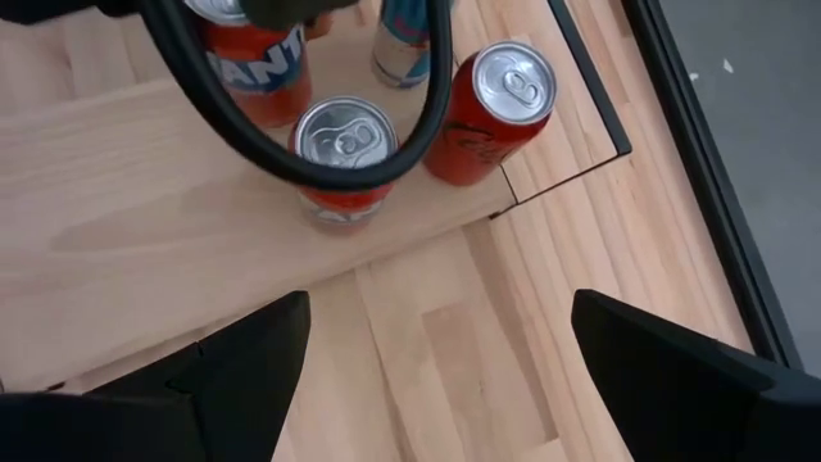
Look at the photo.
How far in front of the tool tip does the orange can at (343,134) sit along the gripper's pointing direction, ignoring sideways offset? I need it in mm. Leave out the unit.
133
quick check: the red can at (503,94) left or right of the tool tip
right
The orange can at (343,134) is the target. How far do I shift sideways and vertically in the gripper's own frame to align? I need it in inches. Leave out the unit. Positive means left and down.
(+2, -1)
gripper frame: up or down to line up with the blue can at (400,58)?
up
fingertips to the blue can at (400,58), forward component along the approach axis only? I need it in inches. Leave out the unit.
10
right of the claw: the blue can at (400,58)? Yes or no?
No.
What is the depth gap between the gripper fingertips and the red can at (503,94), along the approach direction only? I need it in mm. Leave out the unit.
164
